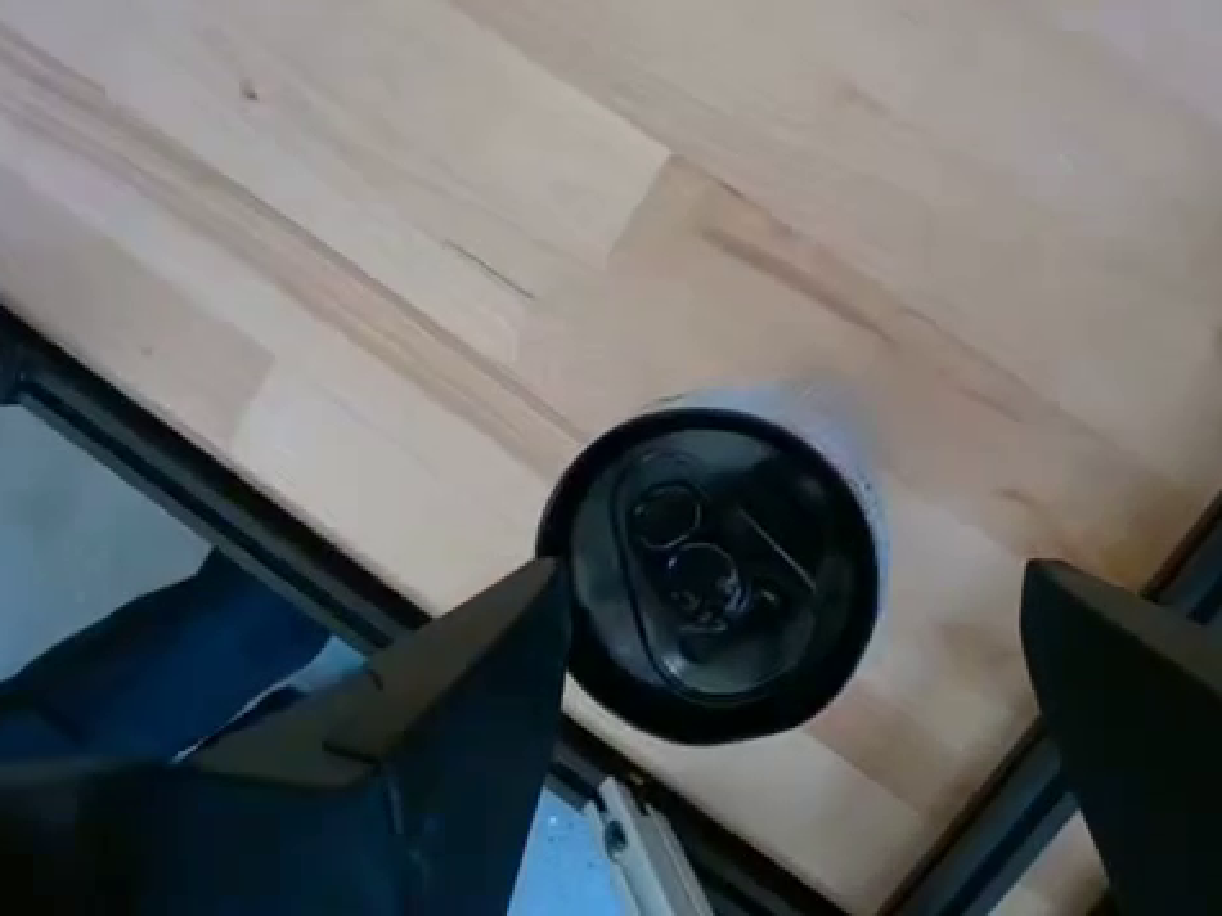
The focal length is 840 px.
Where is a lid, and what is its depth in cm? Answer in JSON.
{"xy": [708, 528], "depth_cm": 13.2}
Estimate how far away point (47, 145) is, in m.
0.321
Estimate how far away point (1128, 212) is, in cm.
25.7
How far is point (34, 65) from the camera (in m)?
0.316
